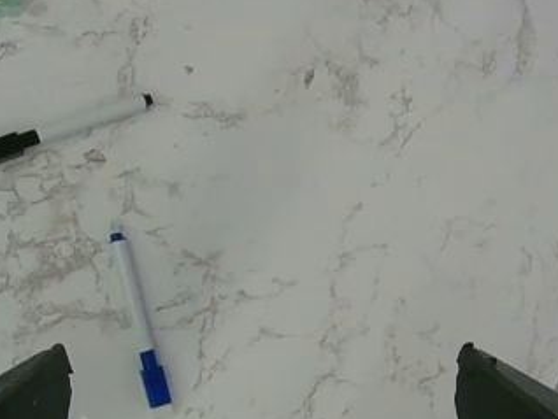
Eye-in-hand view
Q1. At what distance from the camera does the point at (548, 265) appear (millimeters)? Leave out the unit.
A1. 507

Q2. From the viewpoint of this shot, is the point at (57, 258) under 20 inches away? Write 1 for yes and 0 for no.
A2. 1

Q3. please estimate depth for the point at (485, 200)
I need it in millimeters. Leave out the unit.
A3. 498

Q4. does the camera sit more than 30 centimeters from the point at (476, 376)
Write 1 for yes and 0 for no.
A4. 0

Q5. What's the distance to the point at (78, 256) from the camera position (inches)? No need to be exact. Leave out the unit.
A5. 16

